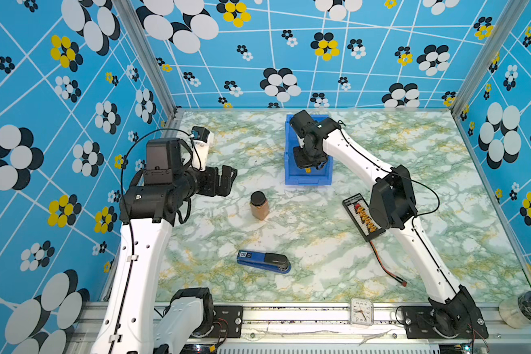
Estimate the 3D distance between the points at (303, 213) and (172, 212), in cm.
52.2
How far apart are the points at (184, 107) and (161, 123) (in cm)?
11.4
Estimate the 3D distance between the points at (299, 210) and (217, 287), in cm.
31.6
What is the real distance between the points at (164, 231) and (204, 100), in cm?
84.4
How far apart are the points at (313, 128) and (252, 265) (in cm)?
42.5
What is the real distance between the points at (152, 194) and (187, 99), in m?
0.822
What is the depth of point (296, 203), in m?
0.955
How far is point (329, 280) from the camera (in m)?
0.820
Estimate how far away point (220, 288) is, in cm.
80.6
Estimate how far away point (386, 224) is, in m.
0.656
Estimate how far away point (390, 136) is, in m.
1.137
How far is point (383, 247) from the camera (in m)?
0.872
